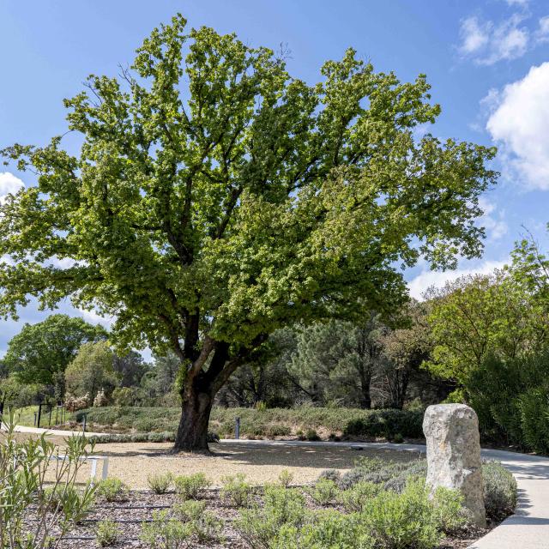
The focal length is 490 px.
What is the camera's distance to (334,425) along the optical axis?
20.5 metres

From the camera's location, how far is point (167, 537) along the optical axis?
466 cm

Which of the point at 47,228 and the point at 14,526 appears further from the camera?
the point at 47,228

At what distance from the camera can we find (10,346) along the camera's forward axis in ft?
149

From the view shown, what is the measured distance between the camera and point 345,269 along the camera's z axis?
45.4 feet

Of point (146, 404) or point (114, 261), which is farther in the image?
point (146, 404)

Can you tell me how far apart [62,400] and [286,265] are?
2831cm

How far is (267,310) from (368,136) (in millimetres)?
6434

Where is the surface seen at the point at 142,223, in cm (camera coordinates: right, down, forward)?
(-408, -158, 1526)

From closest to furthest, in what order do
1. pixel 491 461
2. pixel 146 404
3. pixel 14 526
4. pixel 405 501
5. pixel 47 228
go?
pixel 14 526 < pixel 405 501 < pixel 491 461 < pixel 47 228 < pixel 146 404

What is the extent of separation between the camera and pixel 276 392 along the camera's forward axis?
3406 cm

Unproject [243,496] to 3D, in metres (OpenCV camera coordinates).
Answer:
(-0.43, 3.07, 6.80)

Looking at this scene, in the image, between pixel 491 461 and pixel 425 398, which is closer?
pixel 491 461

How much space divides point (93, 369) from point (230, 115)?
79.3 ft

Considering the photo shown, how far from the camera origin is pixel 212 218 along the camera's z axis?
53.9 feet

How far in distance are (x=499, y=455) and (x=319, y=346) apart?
54.8 feet

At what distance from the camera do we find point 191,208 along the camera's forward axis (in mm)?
16688

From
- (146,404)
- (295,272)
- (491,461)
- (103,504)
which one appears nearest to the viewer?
(103,504)

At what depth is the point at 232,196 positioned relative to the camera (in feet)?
52.8

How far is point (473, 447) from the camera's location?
595 cm

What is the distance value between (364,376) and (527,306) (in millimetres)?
12464

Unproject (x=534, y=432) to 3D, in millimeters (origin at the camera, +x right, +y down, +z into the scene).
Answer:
(6889, 4188, 13023)

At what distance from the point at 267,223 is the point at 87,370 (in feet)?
82.4
